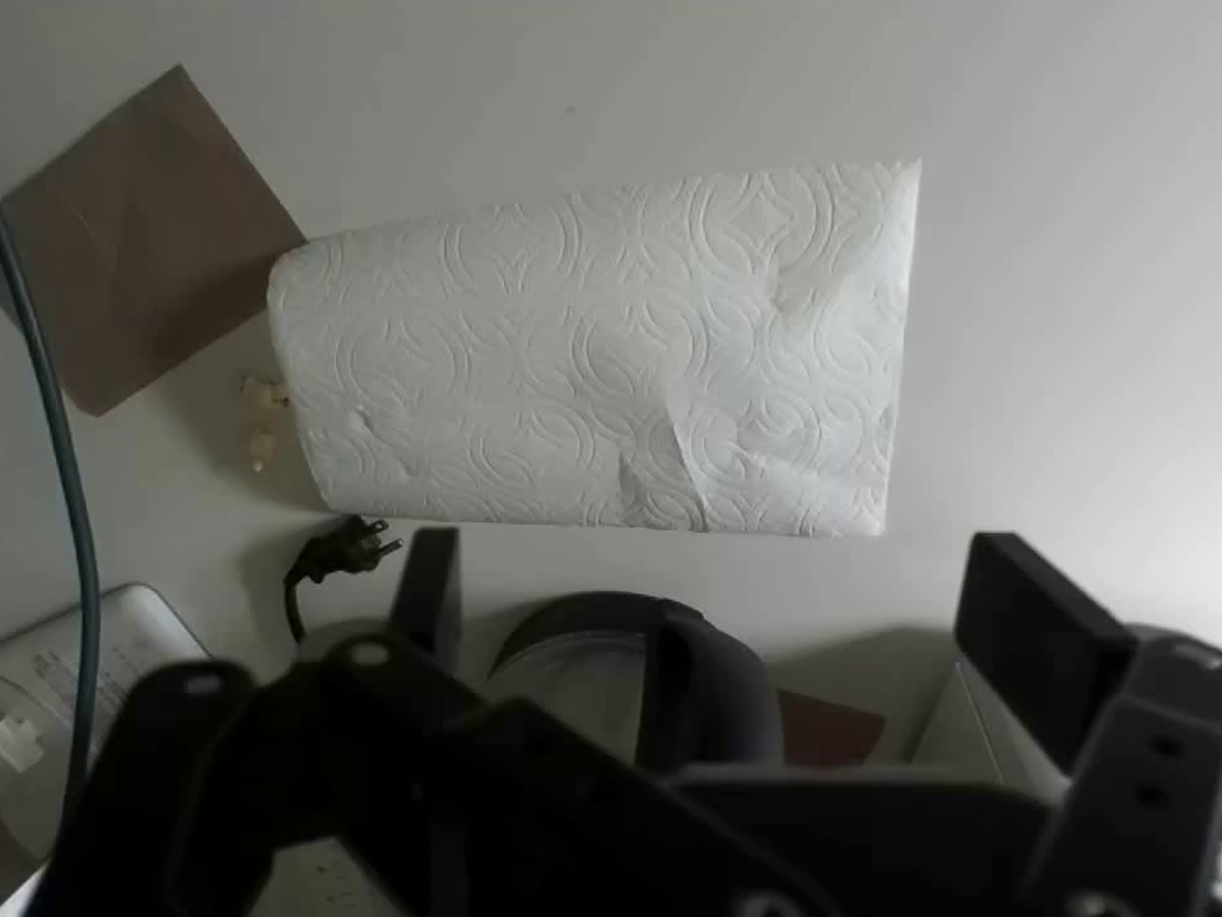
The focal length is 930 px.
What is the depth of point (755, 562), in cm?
48.4
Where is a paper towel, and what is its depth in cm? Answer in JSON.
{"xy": [595, 358], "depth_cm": 42.2}
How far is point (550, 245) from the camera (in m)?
0.409
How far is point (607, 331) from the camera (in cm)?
41.4
